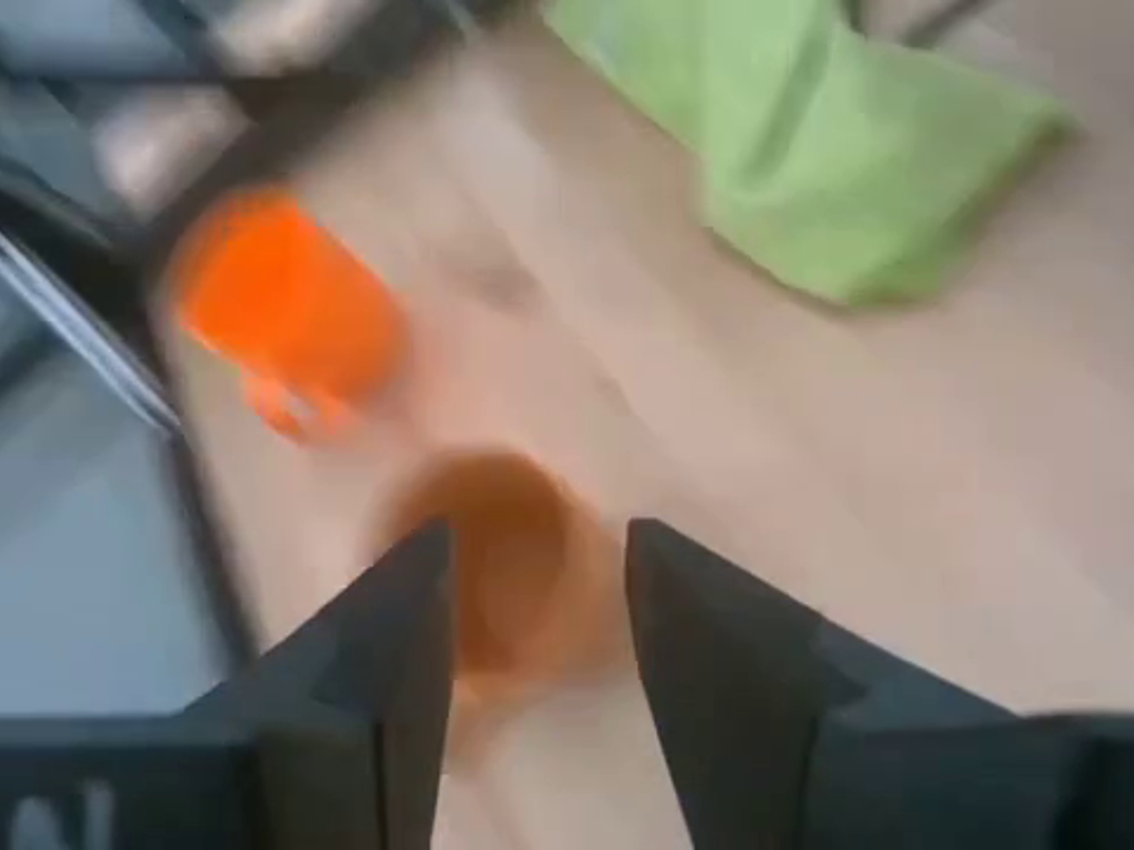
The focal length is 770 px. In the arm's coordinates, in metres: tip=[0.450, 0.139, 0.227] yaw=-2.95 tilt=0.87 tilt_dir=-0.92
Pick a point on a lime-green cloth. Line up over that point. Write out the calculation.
Lime-green cloth: at (806, 131)
Where the gripper would land: (799, 675)
Gap right in the picture: about 0.041 m
Gap up in the picture: about 0.227 m
Picture right, in the arm's axes = (cos(yaw), sin(yaw)) = (cos(-2.95), sin(-2.95)) = (-0.982, -0.190)
Picture up, in the arm's axes = (-sin(yaw), cos(yaw)) = (0.190, -0.982)
Move = gap right * picture right + gap up * picture up = 0.041 * (-0.982, -0.190) + 0.227 * (0.190, -0.982) = (0.003, -0.231) m
Goal = tip + move = (0.450, 0.139) + (0.003, -0.231) = (0.453, -0.092) m
Length of the move = sqrt(0.003^2 + (-0.231)^2) = 0.231 m
Lined up already (within 0.02 m)? 0.231 >= 0.02, so no
